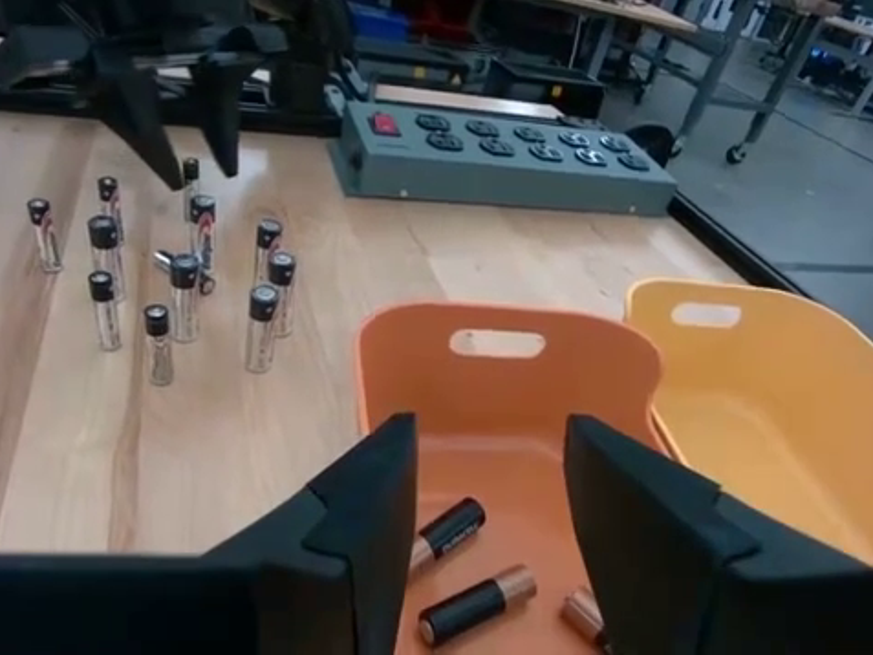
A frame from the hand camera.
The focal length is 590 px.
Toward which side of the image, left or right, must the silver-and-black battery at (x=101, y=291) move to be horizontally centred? Right.
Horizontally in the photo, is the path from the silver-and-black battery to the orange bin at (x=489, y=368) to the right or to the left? Right.
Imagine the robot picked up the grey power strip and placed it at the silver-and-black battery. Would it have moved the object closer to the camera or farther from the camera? Closer.
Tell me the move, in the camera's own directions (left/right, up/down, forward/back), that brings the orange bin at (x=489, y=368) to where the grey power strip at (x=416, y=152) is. Left 4 cm / up 16 cm / forward 21 cm.
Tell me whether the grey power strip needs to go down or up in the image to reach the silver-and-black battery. Down.
